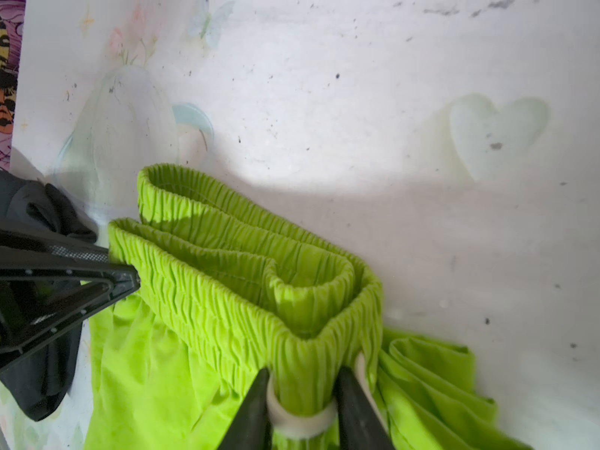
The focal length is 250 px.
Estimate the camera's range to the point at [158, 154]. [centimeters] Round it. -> It's roughly 22 centimeters from the lens.
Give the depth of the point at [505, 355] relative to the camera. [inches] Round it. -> About 4 inches from the camera.
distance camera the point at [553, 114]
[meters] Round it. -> Maybe 0.10 meters.
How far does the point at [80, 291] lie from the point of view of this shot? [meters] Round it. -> 0.16 meters.
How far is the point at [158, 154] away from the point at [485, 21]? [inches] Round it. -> Close to 9 inches.
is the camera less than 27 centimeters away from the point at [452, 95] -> yes
